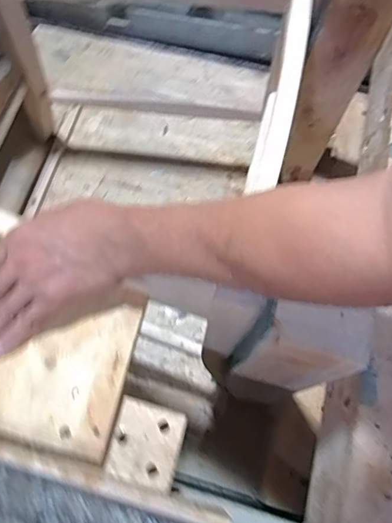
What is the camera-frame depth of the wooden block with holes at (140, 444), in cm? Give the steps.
Edge pixels: (157, 405), (134, 485)
Actual size across the line of sight: about 7.4 cm
Apparent size = sqrt((157 - 134)^2 + (485 - 405)^2) = 83 px
Focal length: about 460 px
Depth = focal length * actual size / apparent size = 460 * 7.4 / 83 = 41.0 cm
